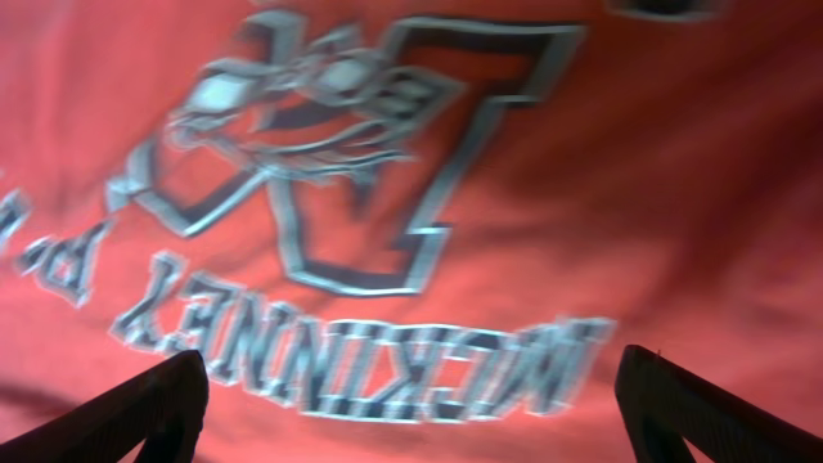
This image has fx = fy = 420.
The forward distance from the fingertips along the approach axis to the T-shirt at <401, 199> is 2.8 in.
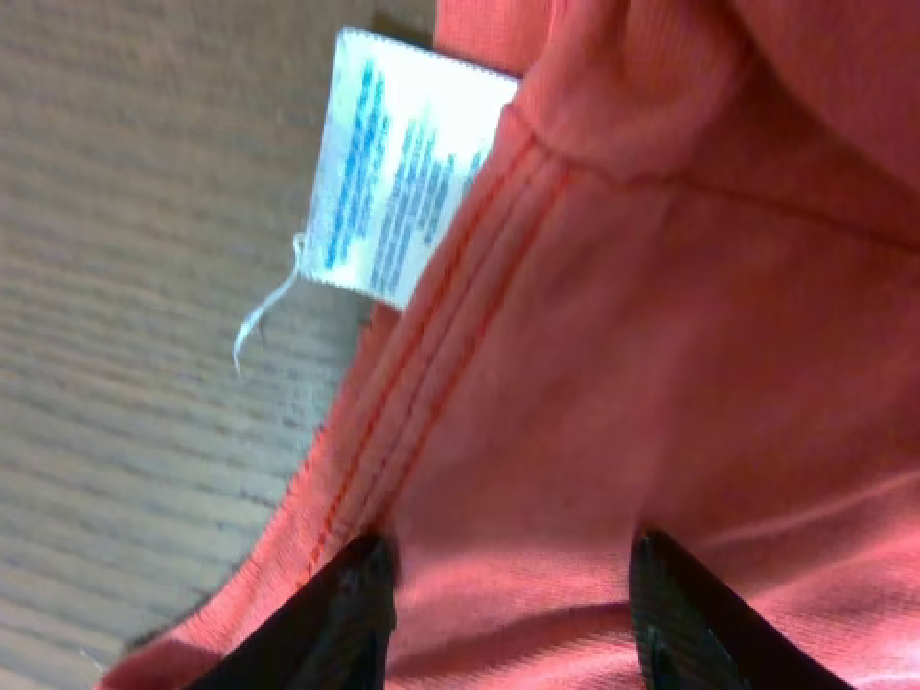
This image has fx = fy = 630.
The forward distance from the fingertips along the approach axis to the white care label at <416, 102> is 0.6 in.
